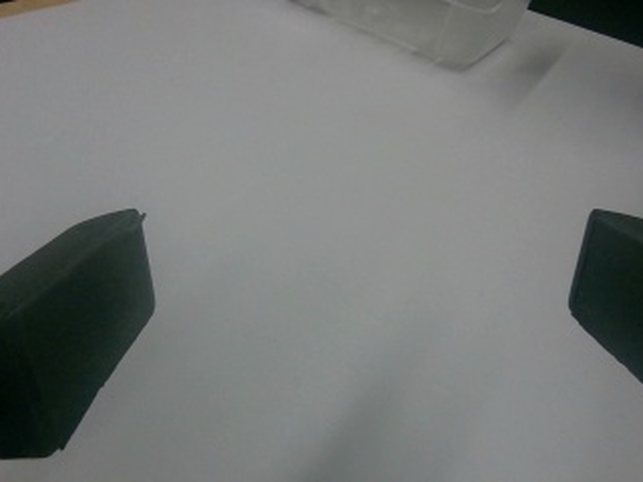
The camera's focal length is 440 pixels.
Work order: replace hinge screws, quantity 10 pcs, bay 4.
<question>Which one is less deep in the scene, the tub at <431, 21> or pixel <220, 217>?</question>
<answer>pixel <220, 217></answer>
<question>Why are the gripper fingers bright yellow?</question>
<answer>They aren't yellow; the gripper fingers are a very dark, greenish black.</answer>
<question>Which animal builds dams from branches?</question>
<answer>The beaver</answer>
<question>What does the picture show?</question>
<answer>Two dark gripper fingers are held over a plain white surface, with part of a translucent plastic container at the top edge.</answer>
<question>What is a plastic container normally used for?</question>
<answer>Holding or storing things</answer>
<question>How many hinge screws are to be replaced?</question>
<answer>The work order calls for 10 pcs.</answer>
